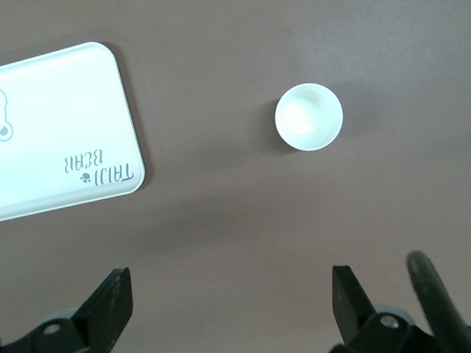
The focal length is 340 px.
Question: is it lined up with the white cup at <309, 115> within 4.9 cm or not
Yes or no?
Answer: No.

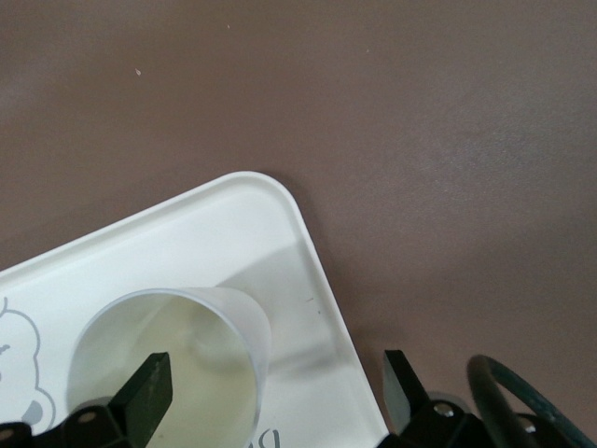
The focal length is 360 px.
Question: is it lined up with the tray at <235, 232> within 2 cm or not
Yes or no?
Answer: No.

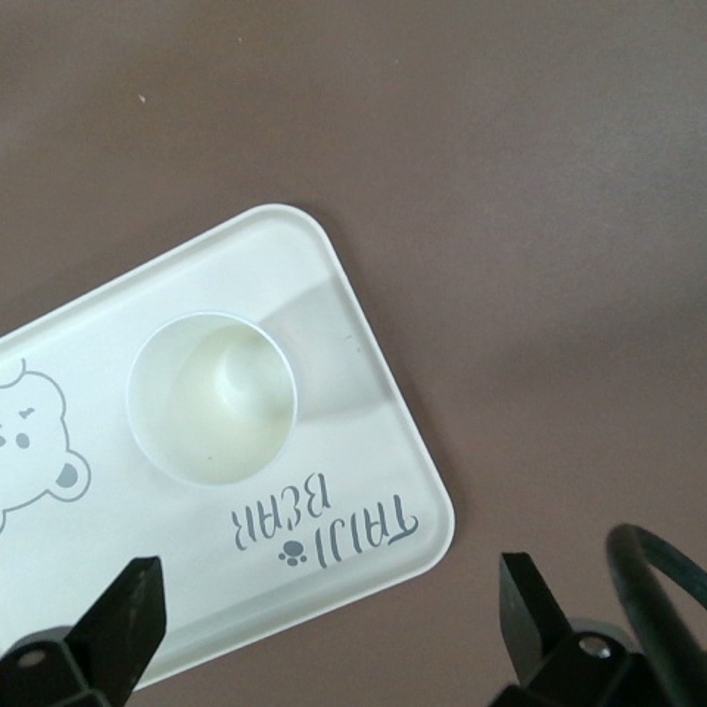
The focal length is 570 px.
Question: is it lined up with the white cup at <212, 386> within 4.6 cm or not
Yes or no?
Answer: No.

